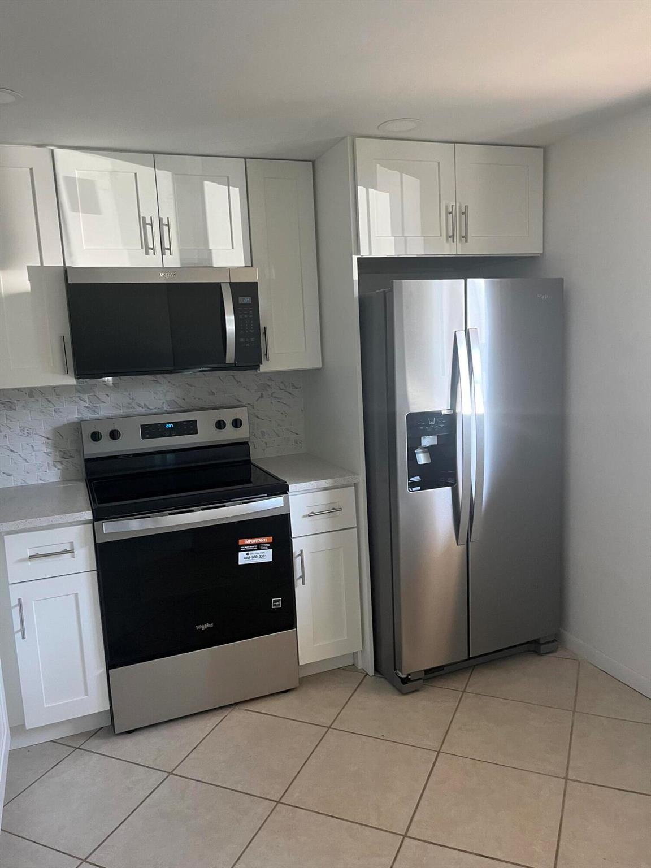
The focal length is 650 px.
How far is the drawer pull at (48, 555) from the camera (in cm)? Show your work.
Edges: (28, 557), (74, 551)
Physical span ≈ 16.9 cm
Span in the image = √((74 - 28)² + (557 - 551)²) = 46 px
Distance from the camera = focal length · physical span / span in the image = 650 · 16.9 / 46 = 238.8 cm
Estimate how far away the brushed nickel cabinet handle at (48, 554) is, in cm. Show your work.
Edges: (28, 557), (74, 551)
Physical span ≈ 16.9 cm
Span in the image = √((74 - 28)² + (557 - 551)²) = 46 px
Distance from the camera = focal length · physical span / span in the image = 650 · 16.9 / 46 = 238.8 cm
